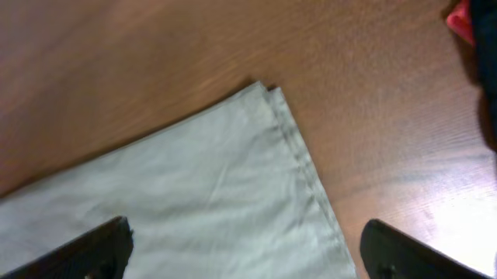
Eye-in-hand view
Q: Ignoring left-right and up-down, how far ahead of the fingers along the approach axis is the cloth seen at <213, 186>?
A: 161 millimetres
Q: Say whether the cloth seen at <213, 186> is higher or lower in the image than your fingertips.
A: higher
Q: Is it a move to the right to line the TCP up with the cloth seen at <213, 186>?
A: no
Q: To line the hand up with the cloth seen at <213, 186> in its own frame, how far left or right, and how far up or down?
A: left by 38 millimetres, down by 94 millimetres
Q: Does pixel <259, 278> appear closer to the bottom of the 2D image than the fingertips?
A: yes
